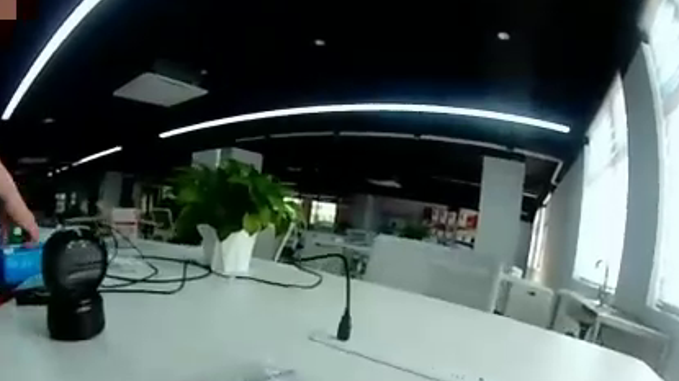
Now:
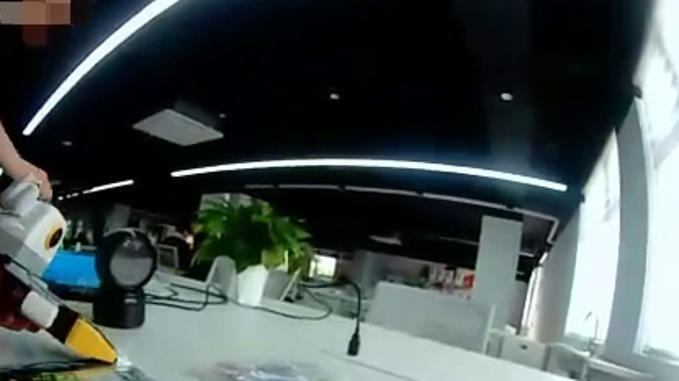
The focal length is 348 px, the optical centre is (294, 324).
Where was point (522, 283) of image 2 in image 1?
[527, 224]
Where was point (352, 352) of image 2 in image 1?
[342, 336]
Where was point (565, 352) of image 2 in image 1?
[574, 302]
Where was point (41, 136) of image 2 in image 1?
[21, 118]
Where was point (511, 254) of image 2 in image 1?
[514, 195]
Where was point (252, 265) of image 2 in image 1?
[234, 232]
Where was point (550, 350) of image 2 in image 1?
[559, 298]
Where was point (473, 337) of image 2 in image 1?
[478, 291]
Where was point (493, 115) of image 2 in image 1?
[490, 55]
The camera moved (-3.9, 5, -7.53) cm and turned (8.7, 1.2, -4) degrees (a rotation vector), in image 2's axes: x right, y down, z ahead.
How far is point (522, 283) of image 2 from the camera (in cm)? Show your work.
In image 1: (527, 224)
Lens distortion: too large to triangulate
Estimated depth ≈ 485.8 cm
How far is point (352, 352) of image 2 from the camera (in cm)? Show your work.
In image 1: (342, 336)
Lens distortion: small
With the camera's turn undone = (342, 336) rotated by (-8.7, -1.2, 4) degrees = (333, 393)
Parallax in y = 393 − 352 = 41 px
Pixels from centre = 393 − 324 = 69 px
Depth = (focal length × move down − pixels from centre × move ahead) ÷ parallax = (348 × 5 − 69 × (-7.53)) ÷ 41 = (1740 − (-519.57)) ÷ 41 = 2259.57 ÷ 41 = 55.1 cm
